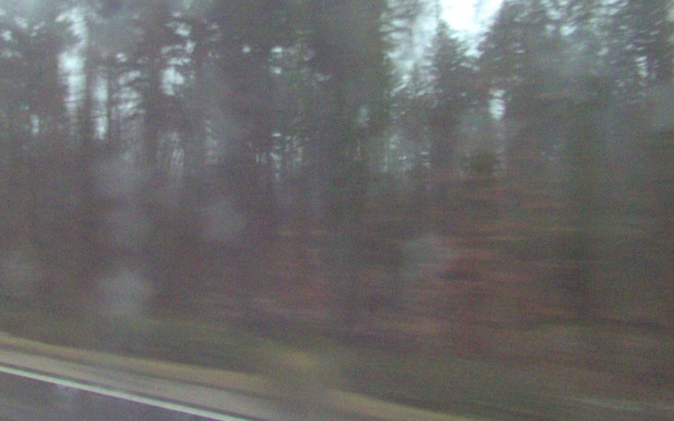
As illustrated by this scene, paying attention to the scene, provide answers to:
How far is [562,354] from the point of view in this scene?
21349 mm

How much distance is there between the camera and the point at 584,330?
23.6 m

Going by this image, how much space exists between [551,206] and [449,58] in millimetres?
19233

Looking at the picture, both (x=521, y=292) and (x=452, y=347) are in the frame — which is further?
(x=452, y=347)

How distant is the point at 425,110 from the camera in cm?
1589

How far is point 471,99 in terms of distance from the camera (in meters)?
18.0

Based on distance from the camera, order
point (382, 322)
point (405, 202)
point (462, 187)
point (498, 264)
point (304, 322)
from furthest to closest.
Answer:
point (382, 322) > point (304, 322) > point (462, 187) > point (498, 264) > point (405, 202)

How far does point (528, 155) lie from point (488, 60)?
2.32 metres

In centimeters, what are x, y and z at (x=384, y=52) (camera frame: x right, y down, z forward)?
(162, -552, 2796)

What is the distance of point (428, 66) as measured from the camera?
51.4ft

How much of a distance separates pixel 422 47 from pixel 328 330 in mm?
10877

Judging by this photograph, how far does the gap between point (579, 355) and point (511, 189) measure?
5.49 meters

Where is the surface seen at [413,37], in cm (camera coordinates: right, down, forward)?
(147, -340, 1584)

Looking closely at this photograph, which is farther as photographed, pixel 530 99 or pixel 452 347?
pixel 452 347

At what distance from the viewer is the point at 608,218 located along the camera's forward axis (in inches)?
760

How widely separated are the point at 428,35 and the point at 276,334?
324 inches

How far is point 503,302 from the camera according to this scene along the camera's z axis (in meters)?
17.0

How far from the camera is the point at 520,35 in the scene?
18.9 m

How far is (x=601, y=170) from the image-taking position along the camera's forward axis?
19267mm

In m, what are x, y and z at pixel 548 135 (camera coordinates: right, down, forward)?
(4.14, -1.49, 16.60)

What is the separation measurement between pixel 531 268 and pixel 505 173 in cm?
211

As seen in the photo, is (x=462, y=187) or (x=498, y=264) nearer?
(x=498, y=264)

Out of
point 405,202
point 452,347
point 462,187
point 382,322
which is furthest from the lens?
point 382,322
